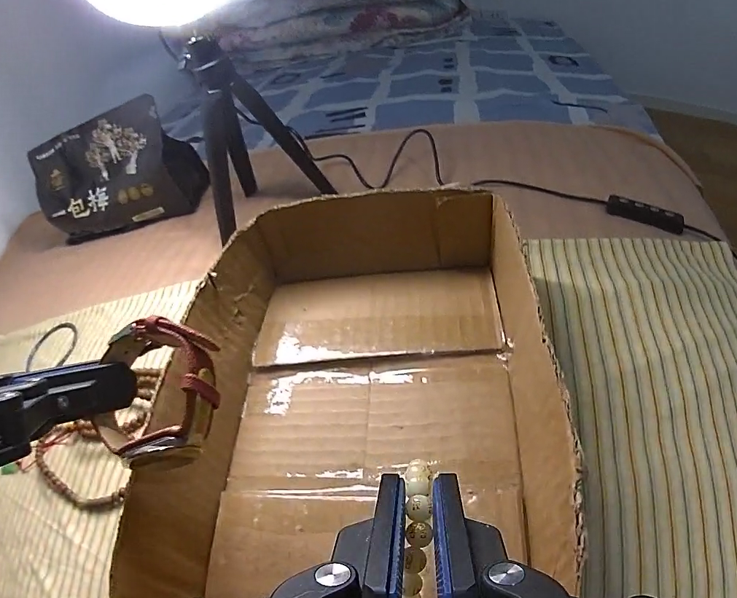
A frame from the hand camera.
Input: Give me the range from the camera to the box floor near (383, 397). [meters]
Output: approx. 0.238 m
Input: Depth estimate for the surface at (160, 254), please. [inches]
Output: approx. 16.8 in
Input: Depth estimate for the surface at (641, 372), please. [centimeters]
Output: approx. 21.5 cm
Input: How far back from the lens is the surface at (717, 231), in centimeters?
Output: approx. 30.9 cm
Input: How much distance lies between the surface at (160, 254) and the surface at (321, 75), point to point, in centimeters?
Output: approx. 60.6 cm
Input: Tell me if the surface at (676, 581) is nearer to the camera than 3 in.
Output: no
